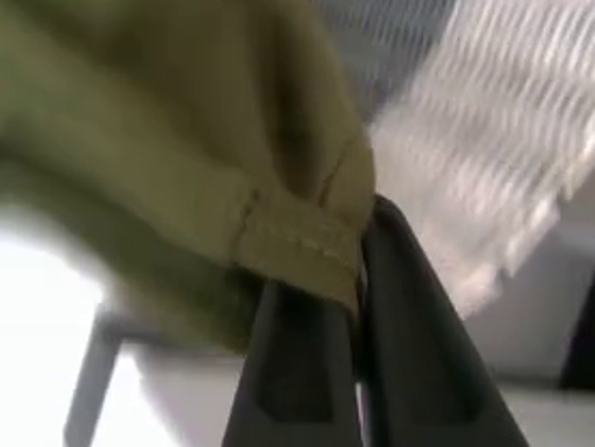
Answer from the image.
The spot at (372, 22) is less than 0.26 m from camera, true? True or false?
false
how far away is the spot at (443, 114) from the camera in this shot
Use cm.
40.1 cm
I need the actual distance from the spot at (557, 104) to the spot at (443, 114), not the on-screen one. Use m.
0.070 m
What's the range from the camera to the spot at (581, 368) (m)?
1.071 m
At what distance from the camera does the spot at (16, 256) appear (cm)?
63.4 cm
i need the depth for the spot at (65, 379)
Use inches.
27.7 in
